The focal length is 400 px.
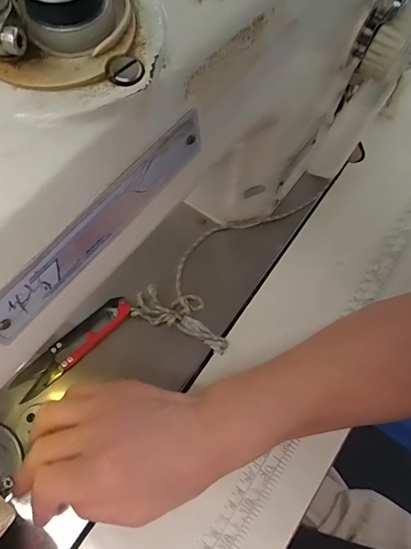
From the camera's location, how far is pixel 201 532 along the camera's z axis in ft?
0.902

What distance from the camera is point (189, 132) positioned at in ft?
0.508

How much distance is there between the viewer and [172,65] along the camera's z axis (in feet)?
0.443

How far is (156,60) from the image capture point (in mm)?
128

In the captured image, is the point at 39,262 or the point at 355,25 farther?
the point at 355,25

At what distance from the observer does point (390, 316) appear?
0.962ft

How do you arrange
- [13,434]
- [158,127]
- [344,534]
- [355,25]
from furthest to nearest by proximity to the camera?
1. [344,534]
2. [13,434]
3. [355,25]
4. [158,127]

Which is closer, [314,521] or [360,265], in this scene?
[360,265]

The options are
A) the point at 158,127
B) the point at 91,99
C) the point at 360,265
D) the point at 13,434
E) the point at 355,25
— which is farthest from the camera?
the point at 360,265

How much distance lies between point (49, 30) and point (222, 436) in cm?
22.0

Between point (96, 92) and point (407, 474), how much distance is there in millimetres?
1201

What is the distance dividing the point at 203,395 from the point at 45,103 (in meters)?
0.204

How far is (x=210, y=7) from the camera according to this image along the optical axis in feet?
0.463

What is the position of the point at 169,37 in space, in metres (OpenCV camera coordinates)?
(-0.012, -0.078, 0.133)

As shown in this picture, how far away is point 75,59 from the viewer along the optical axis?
0.124 m

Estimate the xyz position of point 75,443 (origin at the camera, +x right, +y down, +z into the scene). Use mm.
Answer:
(-79, 103, 245)

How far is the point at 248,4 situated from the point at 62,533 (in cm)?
33.8

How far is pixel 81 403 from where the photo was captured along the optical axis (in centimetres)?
26.1

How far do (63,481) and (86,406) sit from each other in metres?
0.045

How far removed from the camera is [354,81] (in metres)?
0.352

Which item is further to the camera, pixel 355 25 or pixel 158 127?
pixel 355 25

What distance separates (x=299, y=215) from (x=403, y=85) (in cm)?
21.1

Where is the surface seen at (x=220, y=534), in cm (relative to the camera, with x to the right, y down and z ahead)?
(1.0, 17.7, 27.5)
